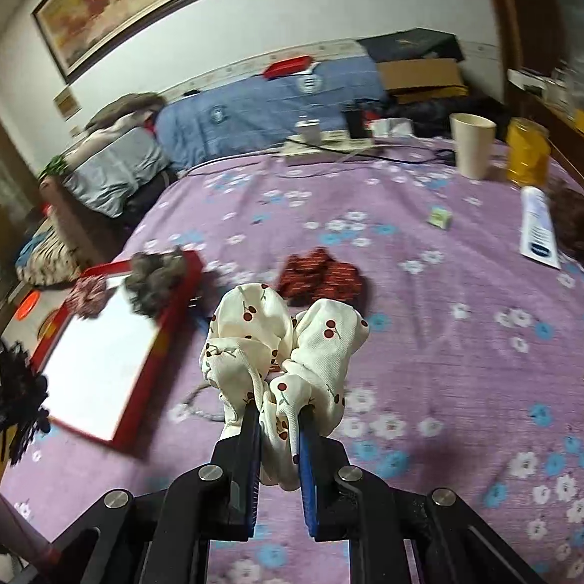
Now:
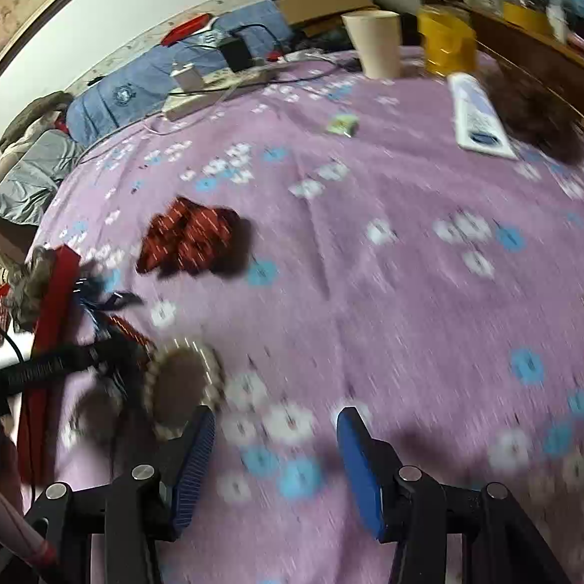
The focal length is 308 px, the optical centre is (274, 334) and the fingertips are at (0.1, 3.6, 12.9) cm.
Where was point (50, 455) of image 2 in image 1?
[150, 428]
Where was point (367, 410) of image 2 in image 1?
[441, 426]
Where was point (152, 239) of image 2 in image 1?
[293, 274]
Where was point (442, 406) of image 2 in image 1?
[486, 431]
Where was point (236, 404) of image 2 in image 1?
[353, 409]
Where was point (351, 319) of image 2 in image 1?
[436, 365]
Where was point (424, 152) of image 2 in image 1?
[495, 255]
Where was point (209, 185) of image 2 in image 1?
[333, 240]
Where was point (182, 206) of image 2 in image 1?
[322, 256]
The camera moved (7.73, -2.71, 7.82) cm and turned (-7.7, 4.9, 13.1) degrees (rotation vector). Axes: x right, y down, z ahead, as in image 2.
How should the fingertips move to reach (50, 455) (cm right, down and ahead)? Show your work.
In image 1: (150, 428)
Lens distortion: too large to triangulate
Depth: about 22.1 cm
Right of the camera: about -21.7 cm
Down from the camera: about 11.7 cm
Offset = (right, down, depth) - fingertips = (-21.7, 11.7, 22.1) - (0.1, 3.6, 12.9) = (-21.8, 8.1, 9.2) cm
Would closing now pinch that exact spot? no
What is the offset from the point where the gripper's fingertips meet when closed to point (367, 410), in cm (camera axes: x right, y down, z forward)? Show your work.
In image 1: (441, 426)
Lens distortion: too large to triangulate
Depth: about 15.9 cm
Right of the camera: about 5.0 cm
Down from the camera: about 4.1 cm
Offset = (right, down, depth) - fingertips = (5.0, 4.1, 15.9) - (0.1, 3.6, 12.9) = (4.9, 0.5, 3.0) cm
Would closing now pinch that exact spot? no
